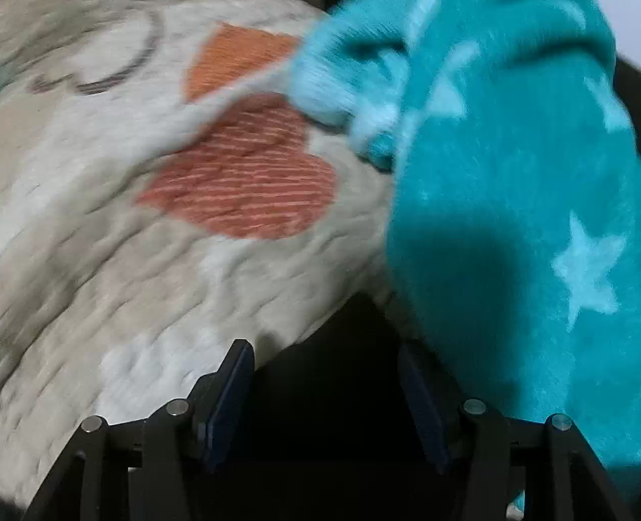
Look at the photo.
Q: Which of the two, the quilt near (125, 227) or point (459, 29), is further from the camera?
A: the quilt near (125, 227)
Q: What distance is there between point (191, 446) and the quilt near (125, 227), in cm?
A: 10.1 centimetres
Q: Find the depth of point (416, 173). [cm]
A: 10.2 centimetres
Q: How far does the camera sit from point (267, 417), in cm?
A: 12.6 centimetres
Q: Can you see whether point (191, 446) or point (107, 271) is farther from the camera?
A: point (107, 271)
